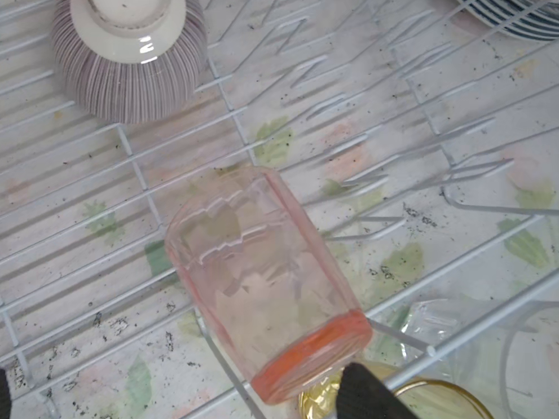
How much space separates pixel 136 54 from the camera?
0.669 ft

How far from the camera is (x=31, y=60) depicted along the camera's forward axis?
24.2 cm

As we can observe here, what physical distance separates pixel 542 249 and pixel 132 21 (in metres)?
0.373

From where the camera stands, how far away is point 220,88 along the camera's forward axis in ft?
0.963

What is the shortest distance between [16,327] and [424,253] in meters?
0.313

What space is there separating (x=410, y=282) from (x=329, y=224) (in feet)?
0.252

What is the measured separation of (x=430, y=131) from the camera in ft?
1.199

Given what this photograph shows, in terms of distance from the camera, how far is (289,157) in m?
0.314

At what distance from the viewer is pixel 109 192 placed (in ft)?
0.845

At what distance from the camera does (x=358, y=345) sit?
19.7 centimetres

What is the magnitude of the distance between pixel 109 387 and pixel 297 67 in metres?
0.270

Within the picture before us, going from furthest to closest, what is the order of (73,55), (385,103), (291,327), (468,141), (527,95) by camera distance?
(527,95), (468,141), (385,103), (73,55), (291,327)

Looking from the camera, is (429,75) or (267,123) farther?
(429,75)

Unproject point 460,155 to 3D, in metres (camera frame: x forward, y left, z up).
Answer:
(0.374, -0.146, 0.046)

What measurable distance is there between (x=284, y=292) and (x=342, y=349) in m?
0.035

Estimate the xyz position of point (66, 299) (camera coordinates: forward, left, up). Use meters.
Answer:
(0.241, 0.146, -0.059)

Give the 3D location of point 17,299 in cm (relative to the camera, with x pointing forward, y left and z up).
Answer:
(22.8, 17.7, -5.9)

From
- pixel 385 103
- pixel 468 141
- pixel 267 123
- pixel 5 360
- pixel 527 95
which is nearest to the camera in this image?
pixel 5 360

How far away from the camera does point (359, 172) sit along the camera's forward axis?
0.336m

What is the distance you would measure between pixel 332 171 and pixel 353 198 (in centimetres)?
2.6

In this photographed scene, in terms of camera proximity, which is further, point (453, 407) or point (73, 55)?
point (453, 407)

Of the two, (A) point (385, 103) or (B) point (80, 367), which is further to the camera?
(A) point (385, 103)

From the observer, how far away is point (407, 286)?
34.0cm
